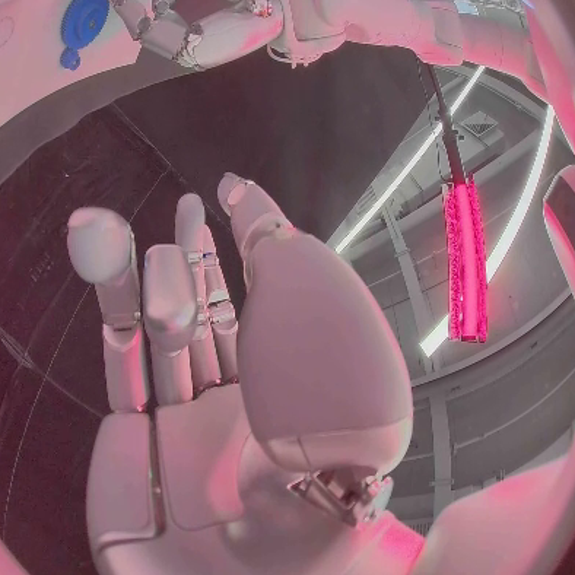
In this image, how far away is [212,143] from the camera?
0.72 meters

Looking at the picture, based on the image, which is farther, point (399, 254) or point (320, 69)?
point (399, 254)

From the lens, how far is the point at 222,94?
60.0cm

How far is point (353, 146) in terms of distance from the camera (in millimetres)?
968

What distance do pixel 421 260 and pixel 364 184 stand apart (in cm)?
166.9

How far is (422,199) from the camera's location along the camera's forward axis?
8.401 feet

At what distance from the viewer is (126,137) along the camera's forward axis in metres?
0.53

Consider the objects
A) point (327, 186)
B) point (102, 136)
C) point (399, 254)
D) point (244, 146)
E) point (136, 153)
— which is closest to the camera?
point (102, 136)

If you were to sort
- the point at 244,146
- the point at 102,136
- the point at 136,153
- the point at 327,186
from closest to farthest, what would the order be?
the point at 102,136
the point at 136,153
the point at 244,146
the point at 327,186

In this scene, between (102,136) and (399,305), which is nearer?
(102,136)

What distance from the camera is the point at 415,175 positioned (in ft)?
8.89

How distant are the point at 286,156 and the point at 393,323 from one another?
208.6 centimetres

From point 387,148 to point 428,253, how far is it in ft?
5.60

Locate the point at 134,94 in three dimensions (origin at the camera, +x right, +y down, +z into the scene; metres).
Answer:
(-0.566, -0.593, 0.451)

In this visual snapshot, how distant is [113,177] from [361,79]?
3.867ft

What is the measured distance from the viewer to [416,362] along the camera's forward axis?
6.182 feet

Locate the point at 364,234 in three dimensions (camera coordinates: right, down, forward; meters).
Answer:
(1.230, -0.652, 2.992)

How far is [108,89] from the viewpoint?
16.2 cm

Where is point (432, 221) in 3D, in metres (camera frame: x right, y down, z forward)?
(2.019, -0.668, 2.279)

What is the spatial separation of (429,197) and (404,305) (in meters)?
1.46

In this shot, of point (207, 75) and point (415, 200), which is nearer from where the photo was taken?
point (207, 75)

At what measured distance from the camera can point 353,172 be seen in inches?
42.54

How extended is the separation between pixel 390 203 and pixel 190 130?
2.90 m
